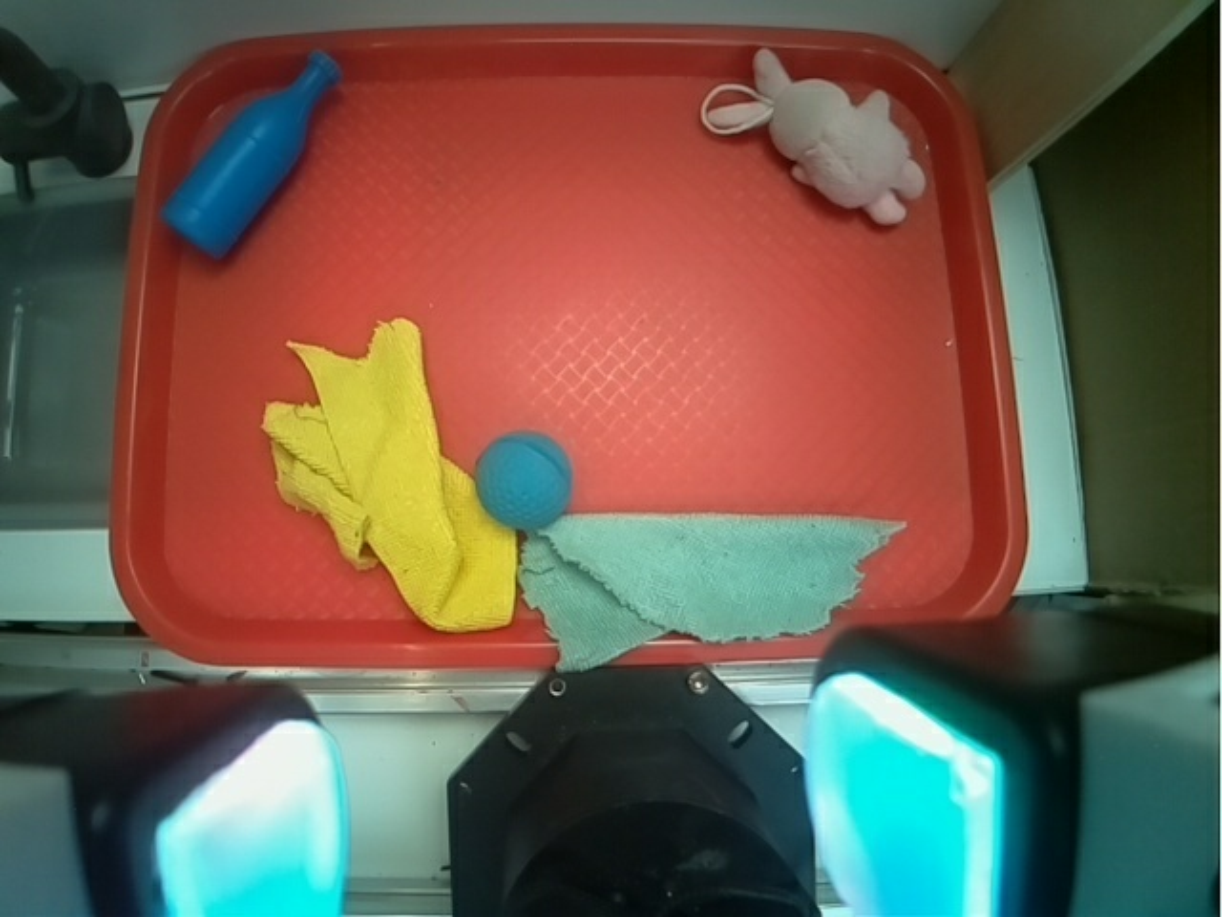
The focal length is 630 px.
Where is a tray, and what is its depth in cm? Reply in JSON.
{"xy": [631, 247], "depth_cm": 30.2}
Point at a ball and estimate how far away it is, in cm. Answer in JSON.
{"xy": [524, 478], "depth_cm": 25.8}
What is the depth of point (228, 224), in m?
0.280
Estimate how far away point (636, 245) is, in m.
0.302
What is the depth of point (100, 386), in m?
0.298
